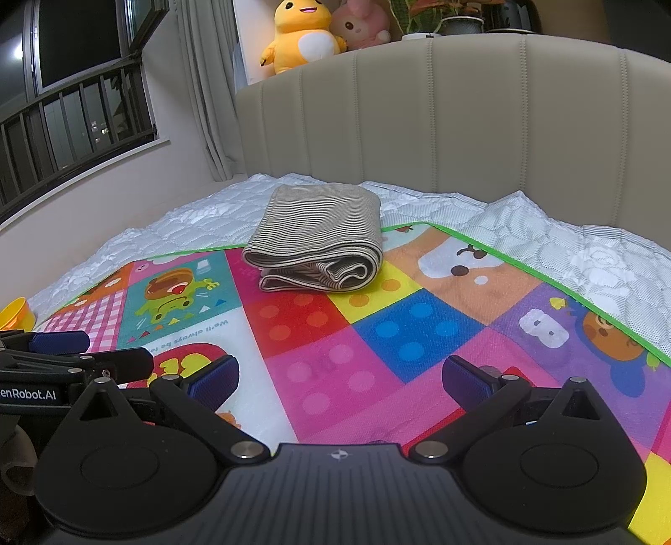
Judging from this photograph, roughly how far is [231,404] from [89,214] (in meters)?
1.650

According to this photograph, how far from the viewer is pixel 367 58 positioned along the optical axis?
21.21 inches

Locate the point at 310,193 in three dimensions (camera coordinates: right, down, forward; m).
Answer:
(-0.047, -0.132, 0.447)

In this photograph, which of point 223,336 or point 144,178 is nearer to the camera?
point 223,336

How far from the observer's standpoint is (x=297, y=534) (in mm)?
33

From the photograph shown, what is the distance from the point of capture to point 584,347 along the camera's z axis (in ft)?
0.701

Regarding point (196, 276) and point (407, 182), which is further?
point (407, 182)

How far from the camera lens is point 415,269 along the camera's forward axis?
373 millimetres

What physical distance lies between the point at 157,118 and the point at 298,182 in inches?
48.61

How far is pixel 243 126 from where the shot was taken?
2.995 ft

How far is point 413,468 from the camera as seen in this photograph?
4.8cm

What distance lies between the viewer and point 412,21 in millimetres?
674

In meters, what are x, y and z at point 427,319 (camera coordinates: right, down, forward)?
(0.083, 0.036, 0.297)

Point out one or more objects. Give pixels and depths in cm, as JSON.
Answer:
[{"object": "beige padded headboard", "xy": [440, 117], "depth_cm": 50.4}]

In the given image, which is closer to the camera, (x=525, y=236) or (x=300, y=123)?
(x=525, y=236)

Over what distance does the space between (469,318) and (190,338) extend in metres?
0.294

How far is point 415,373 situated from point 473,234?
0.862ft

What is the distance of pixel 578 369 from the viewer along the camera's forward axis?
0.200 m
